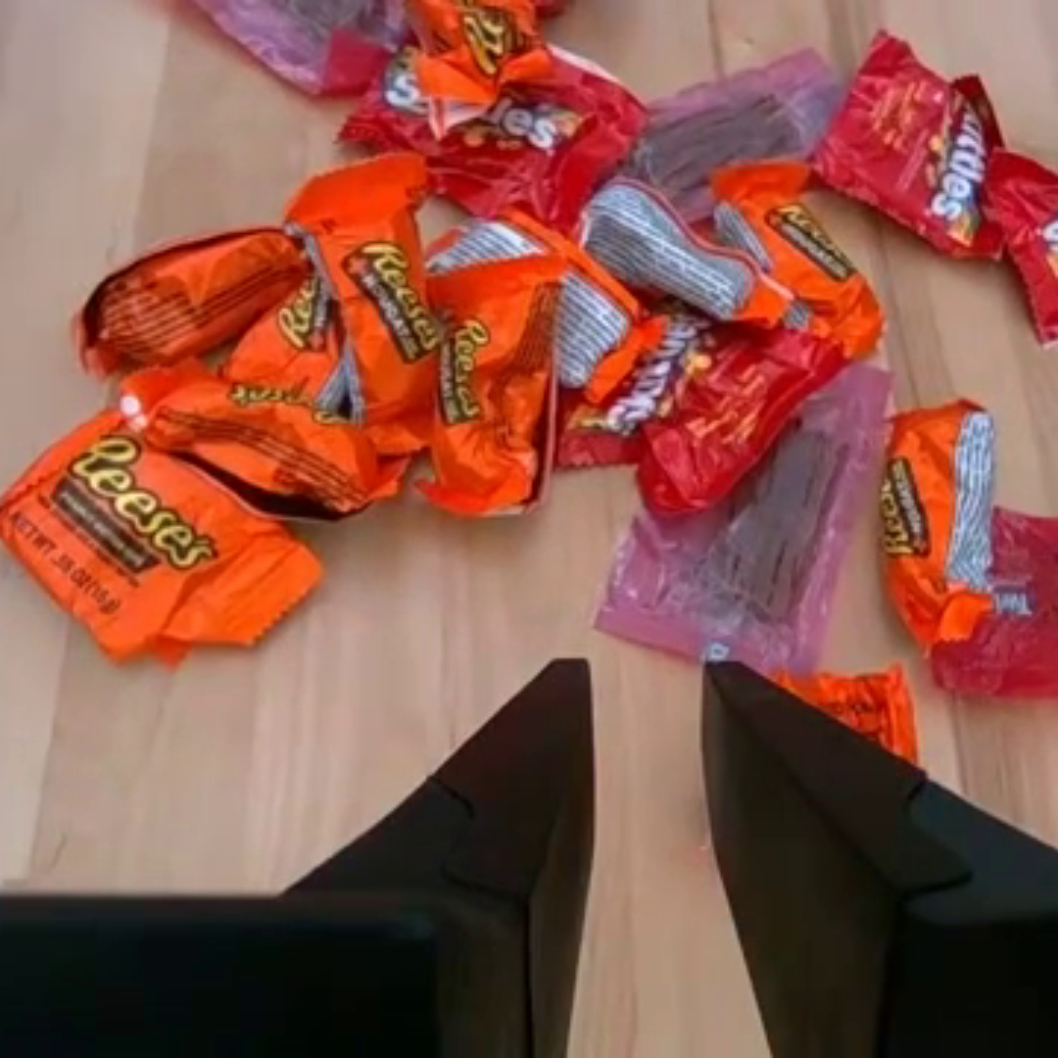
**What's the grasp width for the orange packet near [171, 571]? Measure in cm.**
4.5 centimeters

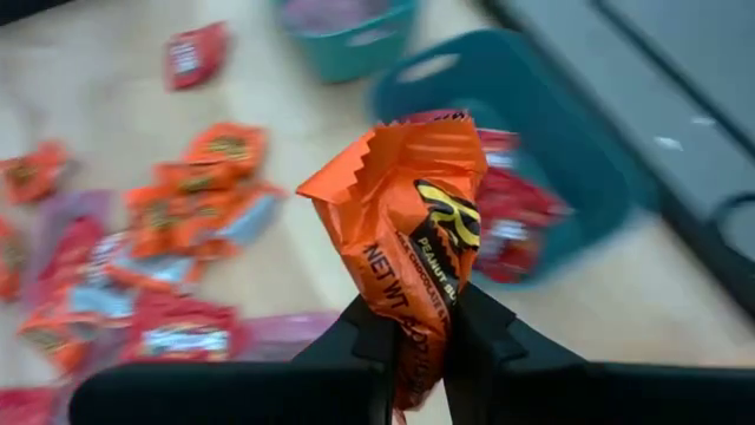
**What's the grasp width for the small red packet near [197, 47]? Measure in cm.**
6.6 centimeters

